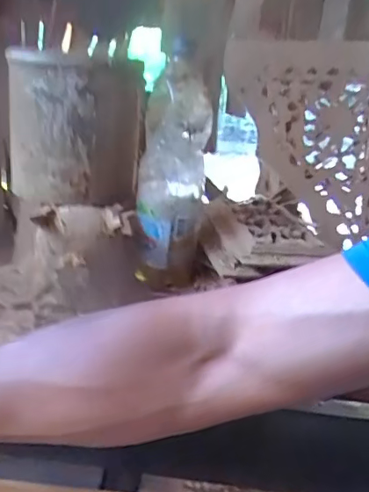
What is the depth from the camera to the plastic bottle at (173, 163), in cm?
68.3
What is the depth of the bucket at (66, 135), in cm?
67.9
